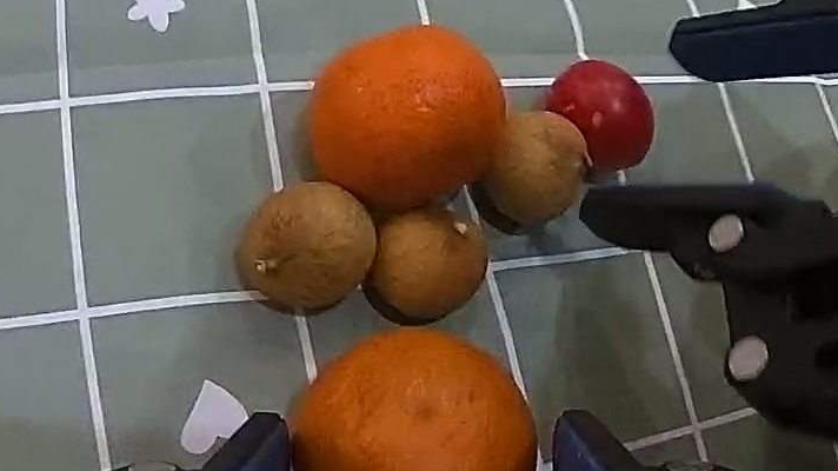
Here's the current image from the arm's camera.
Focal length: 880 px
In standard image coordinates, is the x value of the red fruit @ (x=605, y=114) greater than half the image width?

yes

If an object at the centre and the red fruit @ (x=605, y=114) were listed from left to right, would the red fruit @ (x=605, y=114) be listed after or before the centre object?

after

